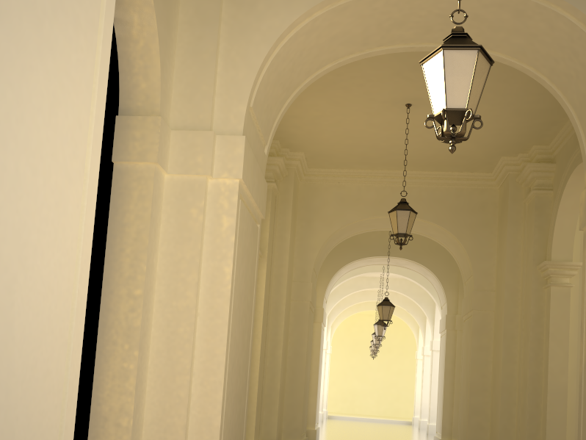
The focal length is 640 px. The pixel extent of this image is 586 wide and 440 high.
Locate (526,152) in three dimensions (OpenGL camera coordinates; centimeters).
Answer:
(466, 131, -1332)

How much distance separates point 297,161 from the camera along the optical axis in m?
14.2

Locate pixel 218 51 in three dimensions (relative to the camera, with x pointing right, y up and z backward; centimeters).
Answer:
(-73, 162, -665)

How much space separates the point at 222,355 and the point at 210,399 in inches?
16.5

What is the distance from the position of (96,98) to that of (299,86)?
5.04m

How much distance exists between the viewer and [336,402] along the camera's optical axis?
39.4 meters

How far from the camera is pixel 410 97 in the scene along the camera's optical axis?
1134cm

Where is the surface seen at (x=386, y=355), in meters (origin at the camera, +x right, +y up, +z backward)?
(5.92, -8.50, -39.83)

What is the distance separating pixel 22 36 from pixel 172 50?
4170 mm

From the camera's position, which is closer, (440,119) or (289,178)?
(440,119)

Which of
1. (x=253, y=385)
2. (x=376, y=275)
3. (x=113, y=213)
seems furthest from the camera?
(x=376, y=275)

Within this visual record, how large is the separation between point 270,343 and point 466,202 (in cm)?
542

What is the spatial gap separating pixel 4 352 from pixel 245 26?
507 centimetres

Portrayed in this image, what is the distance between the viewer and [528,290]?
12570 millimetres

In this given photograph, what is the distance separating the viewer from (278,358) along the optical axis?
13.2 meters

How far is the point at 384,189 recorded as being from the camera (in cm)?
1496

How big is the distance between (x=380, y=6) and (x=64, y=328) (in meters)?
5.43

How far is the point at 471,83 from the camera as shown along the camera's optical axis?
177 inches

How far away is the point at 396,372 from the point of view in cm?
3951

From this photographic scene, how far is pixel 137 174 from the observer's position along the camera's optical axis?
6.00 metres

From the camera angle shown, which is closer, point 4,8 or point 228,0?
point 4,8

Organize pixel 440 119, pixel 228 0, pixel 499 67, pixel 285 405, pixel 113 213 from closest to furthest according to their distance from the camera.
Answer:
1. pixel 440 119
2. pixel 113 213
3. pixel 228 0
4. pixel 499 67
5. pixel 285 405

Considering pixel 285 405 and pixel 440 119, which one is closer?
pixel 440 119
